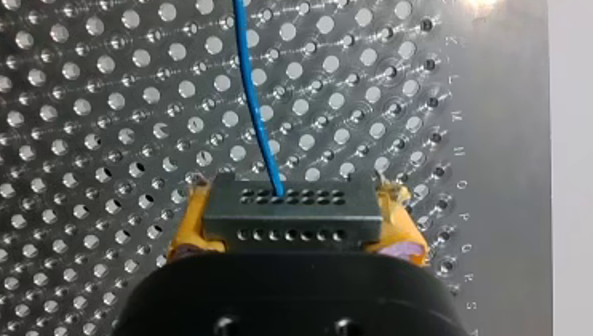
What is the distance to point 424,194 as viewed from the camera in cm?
27.8

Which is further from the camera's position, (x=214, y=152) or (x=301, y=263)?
(x=214, y=152)

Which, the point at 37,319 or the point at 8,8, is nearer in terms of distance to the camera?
the point at 8,8

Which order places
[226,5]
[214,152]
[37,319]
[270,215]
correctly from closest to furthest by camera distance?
1. [270,215]
2. [226,5]
3. [214,152]
4. [37,319]

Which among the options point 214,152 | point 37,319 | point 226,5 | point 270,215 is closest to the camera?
point 270,215

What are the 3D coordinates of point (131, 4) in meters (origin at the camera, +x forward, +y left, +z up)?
(0.252, 0.086, 0.086)

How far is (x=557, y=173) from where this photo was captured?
275 millimetres

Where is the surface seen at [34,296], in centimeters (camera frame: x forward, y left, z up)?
(30.8, 17.0, -8.3)

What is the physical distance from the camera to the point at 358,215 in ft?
0.380

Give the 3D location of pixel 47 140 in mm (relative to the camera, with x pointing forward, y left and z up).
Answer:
(275, 143, 16)

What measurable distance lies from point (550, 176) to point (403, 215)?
0.188m

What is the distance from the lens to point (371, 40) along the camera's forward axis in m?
0.254

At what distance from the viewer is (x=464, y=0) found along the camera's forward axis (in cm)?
24.7

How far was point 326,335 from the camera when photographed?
0.070m

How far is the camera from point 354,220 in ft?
0.378

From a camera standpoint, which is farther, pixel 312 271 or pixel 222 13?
pixel 222 13

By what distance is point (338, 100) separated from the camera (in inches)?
10.38

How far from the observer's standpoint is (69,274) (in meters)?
0.303

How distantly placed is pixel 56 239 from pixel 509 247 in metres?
0.274

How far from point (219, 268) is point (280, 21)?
194 mm

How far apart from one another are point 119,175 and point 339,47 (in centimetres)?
14.6

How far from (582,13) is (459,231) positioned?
132 millimetres

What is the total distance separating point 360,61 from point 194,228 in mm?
166
